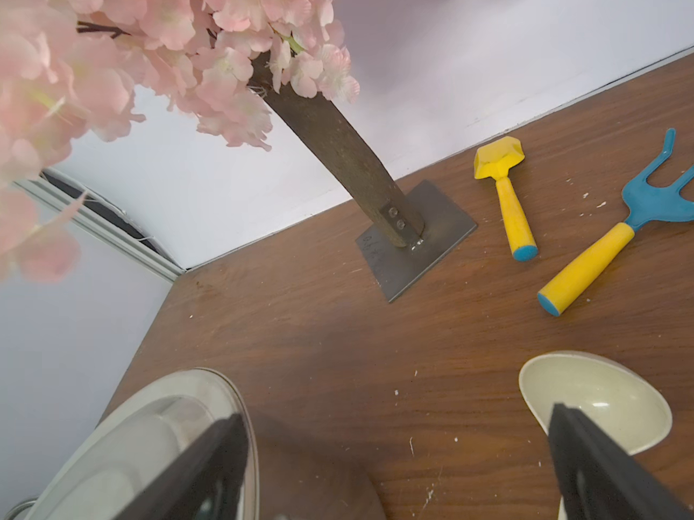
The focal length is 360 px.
Query: Would the cream-beige plastic ladle-like spoon remain out ahead of the end effector after it moves 8 cm forward?
A. Yes B. No
Result: A. Yes
Query: how much to nudge the hand left or right for the dark base plate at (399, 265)
Give it in centimeters.
Result: right 2.0 cm
Query: whats the distance to the round lid from the gripper fingers
A. 5.6 cm B. 10.9 cm C. 21.2 cm
Result: C. 21.2 cm
Query: Determine if the cream-beige plastic ladle-like spoon is positioned left of the end effector.
A. Yes B. No
Result: B. No
